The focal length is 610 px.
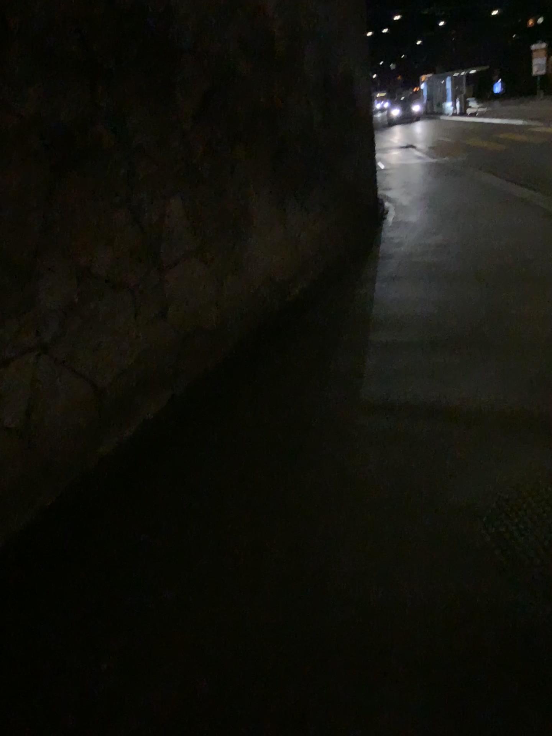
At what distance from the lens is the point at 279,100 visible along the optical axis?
466 centimetres

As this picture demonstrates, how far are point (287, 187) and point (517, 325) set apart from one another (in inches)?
82.7

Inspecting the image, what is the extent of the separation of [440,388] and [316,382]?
0.69 m

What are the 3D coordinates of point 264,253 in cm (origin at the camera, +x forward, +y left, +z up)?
(461, 8, 81)

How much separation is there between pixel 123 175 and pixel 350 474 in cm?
181

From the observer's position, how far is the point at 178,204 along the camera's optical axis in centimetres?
348

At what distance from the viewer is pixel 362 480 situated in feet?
8.39

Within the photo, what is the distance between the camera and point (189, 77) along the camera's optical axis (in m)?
3.54

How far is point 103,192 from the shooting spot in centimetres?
289

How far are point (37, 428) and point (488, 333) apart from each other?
277 centimetres

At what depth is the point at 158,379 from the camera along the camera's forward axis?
3.37m

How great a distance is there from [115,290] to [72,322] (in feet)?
1.14

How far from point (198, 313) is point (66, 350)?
3.79 ft

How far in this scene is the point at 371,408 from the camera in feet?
10.4

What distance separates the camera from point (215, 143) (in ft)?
12.8

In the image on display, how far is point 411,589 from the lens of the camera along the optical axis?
1.96 metres

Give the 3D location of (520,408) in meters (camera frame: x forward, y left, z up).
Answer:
(2.98, -1.20, -0.24)

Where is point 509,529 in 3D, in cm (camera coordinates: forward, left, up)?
(217, -83, -60)
